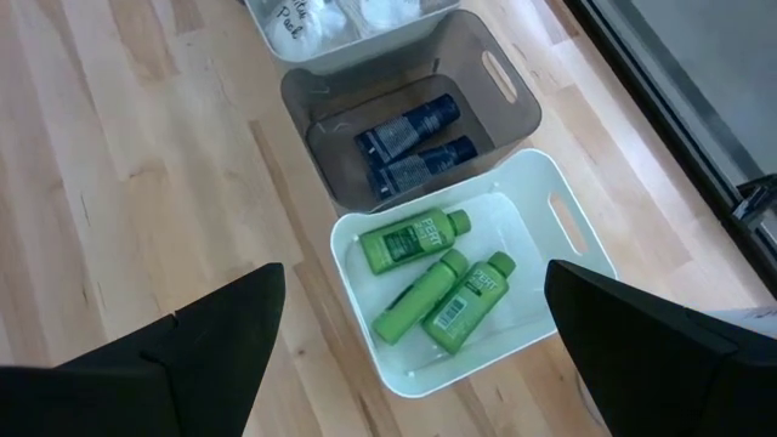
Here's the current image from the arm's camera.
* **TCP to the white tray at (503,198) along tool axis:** 0.28 meters
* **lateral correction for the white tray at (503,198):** right
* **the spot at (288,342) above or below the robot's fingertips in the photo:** below
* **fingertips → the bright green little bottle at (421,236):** 0.24 meters
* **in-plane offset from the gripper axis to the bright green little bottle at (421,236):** 0.02 meters to the right, 0.08 meters down
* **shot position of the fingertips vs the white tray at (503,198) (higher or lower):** lower
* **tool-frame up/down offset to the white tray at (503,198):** 0.07 meters down
